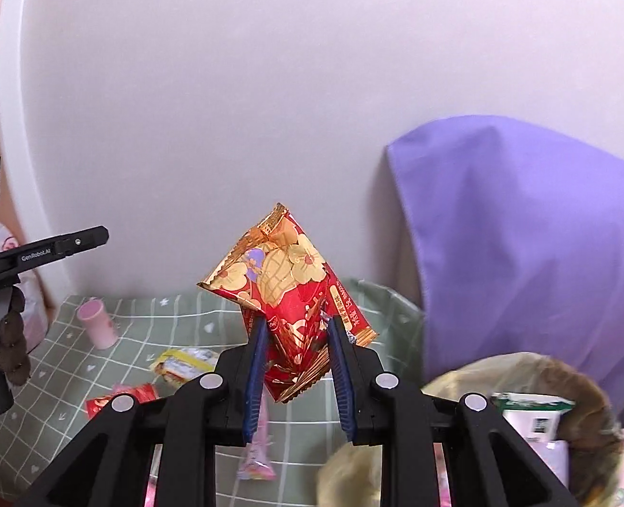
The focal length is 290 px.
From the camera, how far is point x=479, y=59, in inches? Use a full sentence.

The estimated depth of point x=479, y=59 from the camera is 9.9 inches.

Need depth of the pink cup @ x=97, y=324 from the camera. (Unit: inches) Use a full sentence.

In this image, the depth of the pink cup @ x=97, y=324 is roughly 13.8 inches.

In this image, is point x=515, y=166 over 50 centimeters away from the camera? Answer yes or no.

No

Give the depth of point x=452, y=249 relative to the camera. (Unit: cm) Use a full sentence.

The camera is separated from point x=452, y=249 by 28.8 centimeters.

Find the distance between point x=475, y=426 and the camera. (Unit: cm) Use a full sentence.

The z-distance from the camera to point x=475, y=426 is 5.6 centimeters.

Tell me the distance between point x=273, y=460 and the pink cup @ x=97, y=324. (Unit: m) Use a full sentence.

The direct distance between point x=273, y=460 and the pink cup @ x=97, y=324 works out to 0.322 meters.

